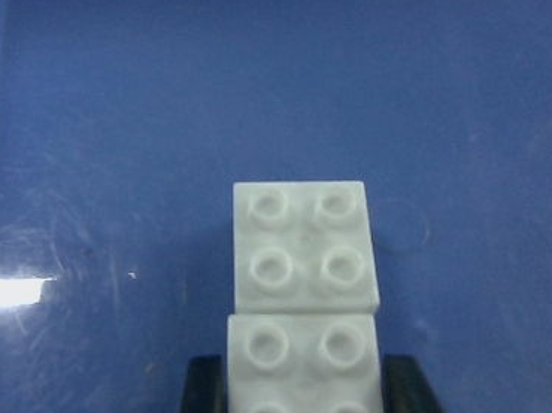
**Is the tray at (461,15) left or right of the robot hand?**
Right.

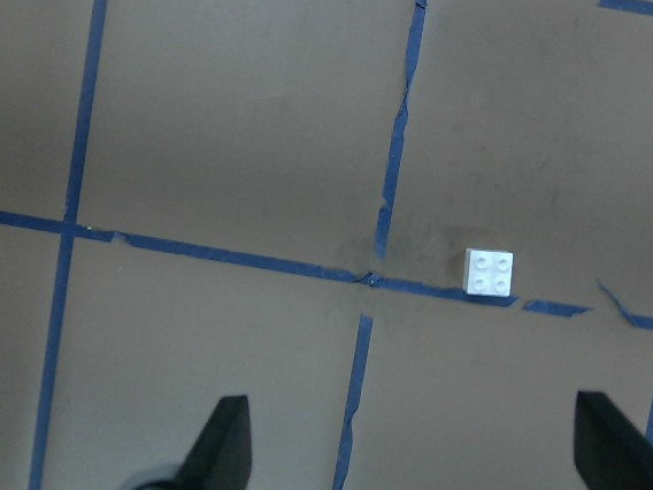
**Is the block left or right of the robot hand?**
Right.

